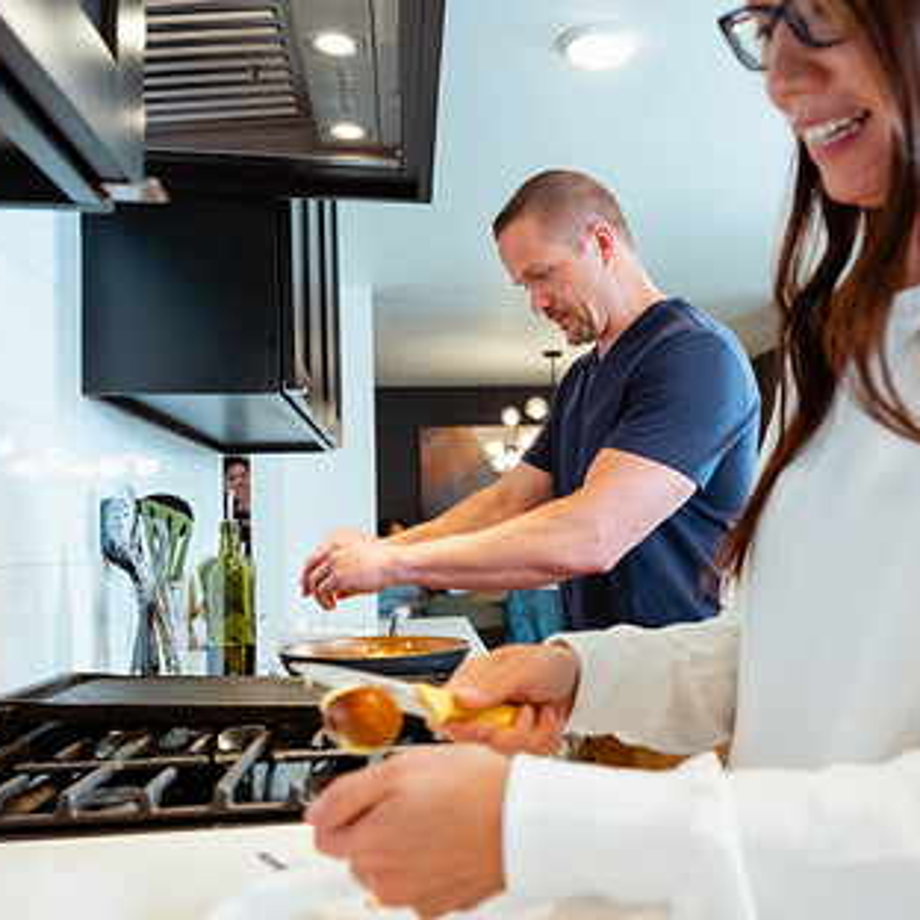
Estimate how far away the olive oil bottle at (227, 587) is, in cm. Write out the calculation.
Opposite edges: (225, 518), (228, 676)
Actual span ≈ 31.7 cm
Apparent span = √((228 − 225)² + (676 − 518)²) = 158 px
Focal length ≈ 1040 px
Distance = focal length × actual span / apparent span = 1040 × 31.7 / 158 = 208.7 cm
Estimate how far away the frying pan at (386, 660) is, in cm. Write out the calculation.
Opposite edges: (279, 650), (466, 659)
Actual span ≈ 31.1 cm
Apparent span = √((466 − 279)² + (659 − 650)²) = 187 px
Distance = focal length × actual span / apparent span = 1040 × 31.1 / 187 = 173.0 cm
